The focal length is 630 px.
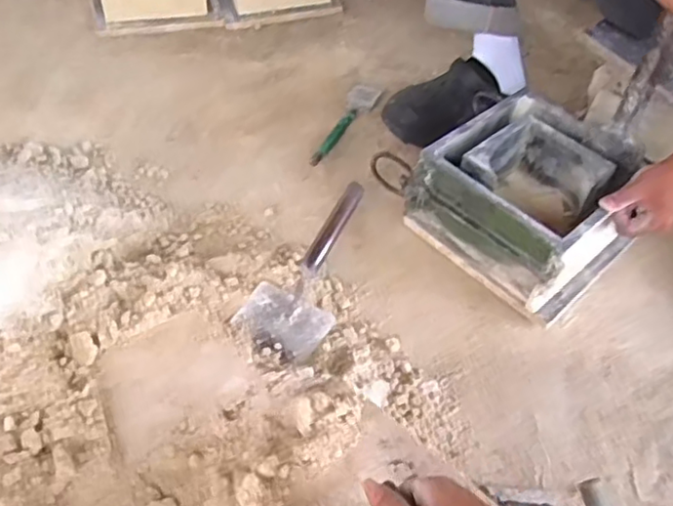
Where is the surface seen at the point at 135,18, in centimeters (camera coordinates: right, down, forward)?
(-38.0, -44.3, 119.8)

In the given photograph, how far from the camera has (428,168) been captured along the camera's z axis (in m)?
0.83

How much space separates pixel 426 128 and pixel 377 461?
0.55 meters

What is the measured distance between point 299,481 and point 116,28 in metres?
0.97

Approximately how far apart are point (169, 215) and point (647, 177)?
64.7cm

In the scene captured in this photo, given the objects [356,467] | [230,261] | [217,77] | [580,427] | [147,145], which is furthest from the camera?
[217,77]

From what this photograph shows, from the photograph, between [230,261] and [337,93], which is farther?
[337,93]

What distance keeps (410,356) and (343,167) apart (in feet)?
1.14

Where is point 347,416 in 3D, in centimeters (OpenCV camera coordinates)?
(1.1, 15.9, 61.9)

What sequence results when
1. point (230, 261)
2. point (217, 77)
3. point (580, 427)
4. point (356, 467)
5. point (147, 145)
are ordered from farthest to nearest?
point (217, 77) → point (147, 145) → point (230, 261) → point (580, 427) → point (356, 467)

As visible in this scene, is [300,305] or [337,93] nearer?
[300,305]

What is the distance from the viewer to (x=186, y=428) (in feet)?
2.18

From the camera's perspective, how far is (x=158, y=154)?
101.2cm

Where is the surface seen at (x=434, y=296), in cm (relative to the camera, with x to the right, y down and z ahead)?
(13.0, 5.8, 84.4)

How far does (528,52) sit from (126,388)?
3.225ft

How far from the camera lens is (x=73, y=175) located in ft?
3.11

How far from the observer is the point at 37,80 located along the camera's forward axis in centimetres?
110.9

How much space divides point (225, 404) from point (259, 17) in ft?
2.79

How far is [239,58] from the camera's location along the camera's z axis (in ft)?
3.91

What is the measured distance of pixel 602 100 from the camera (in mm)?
994

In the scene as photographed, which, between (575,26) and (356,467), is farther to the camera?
(575,26)

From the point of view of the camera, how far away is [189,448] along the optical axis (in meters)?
0.66

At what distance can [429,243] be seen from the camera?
0.88 meters
